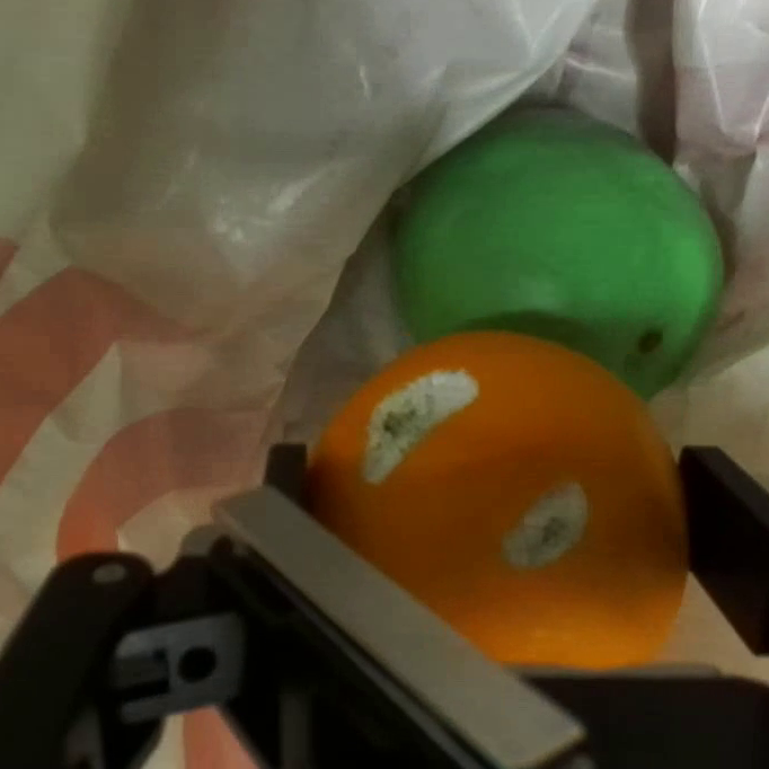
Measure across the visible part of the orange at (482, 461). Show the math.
Real size ≈ 6.7 cm
Endpoints: (377, 377), (676, 616)
Size in the image = √((676 - 377)² + (616 - 377)²) = 383 px
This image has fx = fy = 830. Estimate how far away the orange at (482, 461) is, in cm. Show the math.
Depth = focal length × real size / size in the image = 830 × 6.7 / 383 = 14.5 cm
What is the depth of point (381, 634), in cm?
9.1
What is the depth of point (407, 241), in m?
0.206
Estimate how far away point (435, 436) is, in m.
0.141
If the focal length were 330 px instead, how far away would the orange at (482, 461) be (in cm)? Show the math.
Depth = focal length × real size / size in the image = 330 × 6.7 / 383 = 5.8 cm
